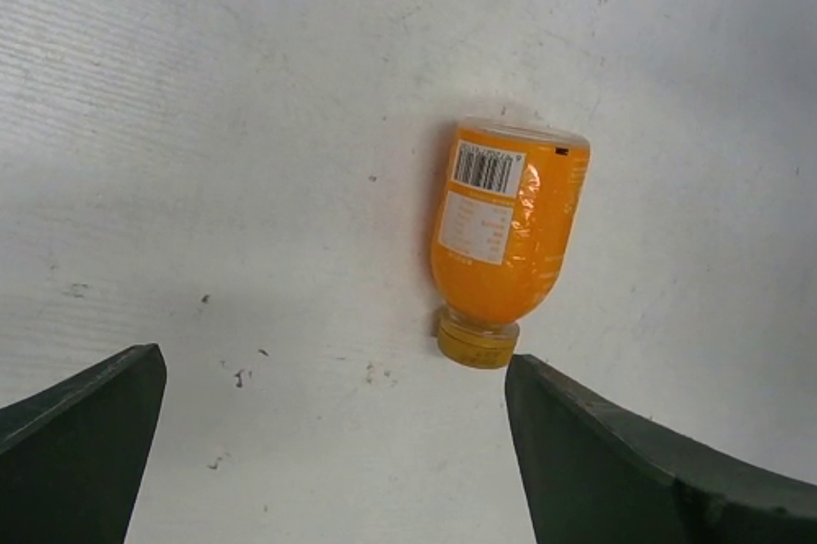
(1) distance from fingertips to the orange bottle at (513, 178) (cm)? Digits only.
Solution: 16.1
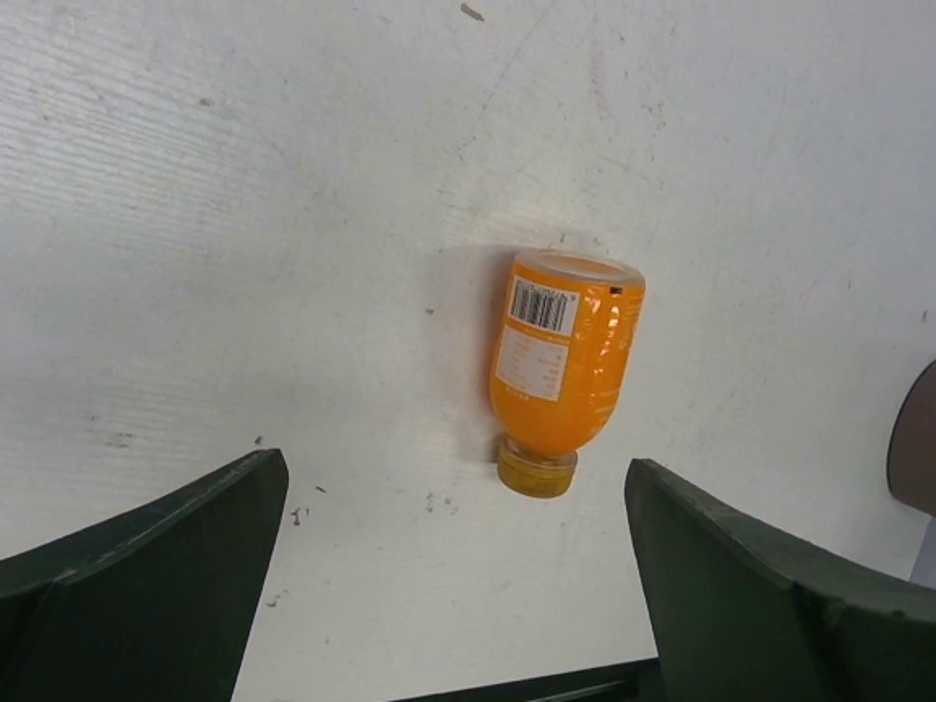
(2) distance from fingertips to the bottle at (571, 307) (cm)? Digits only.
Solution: 14.3
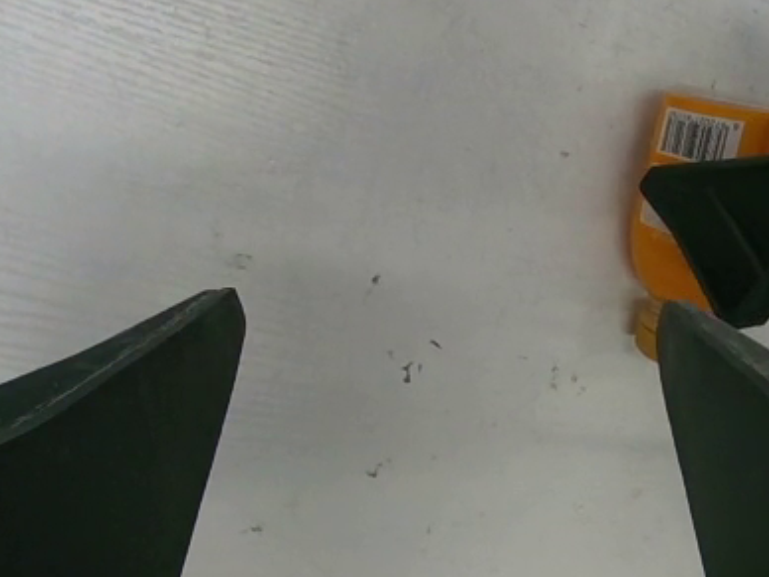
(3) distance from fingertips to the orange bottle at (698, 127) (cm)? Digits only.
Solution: 18.8
